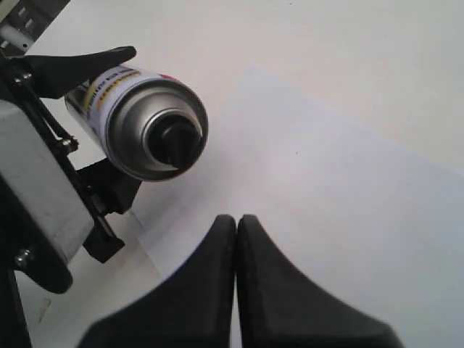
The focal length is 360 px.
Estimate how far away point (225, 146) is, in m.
0.398
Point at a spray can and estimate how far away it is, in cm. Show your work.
Position in the image: (147, 119)
Endpoints: (104, 151), (184, 84)
Size in pixels = sqrt((184 - 104)**2 + (151 - 84)**2) = 104 px
Real size ~ 6.1 cm
Distance from the camera = focal length * real size / size in pixels = 360 * 6.1 / 104 = 21.1 cm
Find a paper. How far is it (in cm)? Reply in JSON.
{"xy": [365, 215], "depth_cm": 28.9}
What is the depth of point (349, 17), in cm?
38.4
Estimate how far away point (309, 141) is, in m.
0.345
